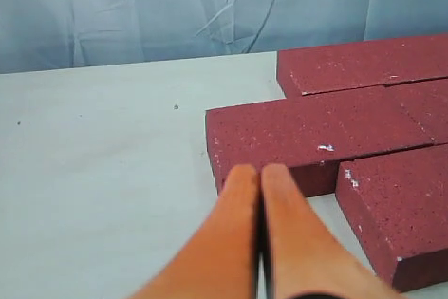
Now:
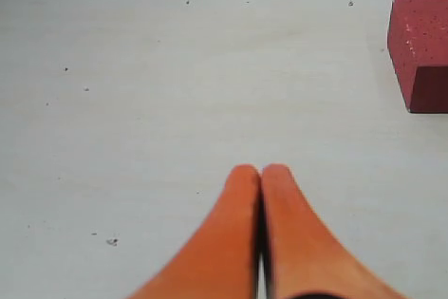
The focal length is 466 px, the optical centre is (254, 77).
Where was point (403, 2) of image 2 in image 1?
[212, 114]
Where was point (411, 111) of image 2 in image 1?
hidden
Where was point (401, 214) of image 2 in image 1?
out of view
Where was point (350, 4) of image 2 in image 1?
[175, 107]
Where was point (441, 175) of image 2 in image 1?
hidden
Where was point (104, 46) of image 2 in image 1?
out of view
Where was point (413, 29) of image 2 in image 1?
[220, 142]
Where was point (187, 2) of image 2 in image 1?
[19, 123]
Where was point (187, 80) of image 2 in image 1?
[24, 214]
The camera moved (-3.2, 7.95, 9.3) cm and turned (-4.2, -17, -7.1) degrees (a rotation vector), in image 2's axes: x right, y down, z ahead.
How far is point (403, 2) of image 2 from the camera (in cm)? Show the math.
In image 1: (212, 114)
Lens distortion: small
Corrected for the turn = (212, 114) rotated by (4.2, 17, 7.1) degrees = (349, 83)
Shift in y = 83 − 2 = 81 px
Pixels from centre = 83 − 77 = 6 px
Depth = (focal length × move down − pixels from centre × move ahead) / shift = (466 × 7.95 − 6 × 9.3) / 81 = (3704.7 − 55.8) / 81 = 3648.9 / 81 = 45.0 cm
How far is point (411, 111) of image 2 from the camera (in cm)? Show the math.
In image 1: hidden, so can't triangulate
Estimated depth ≈ 39.2 cm
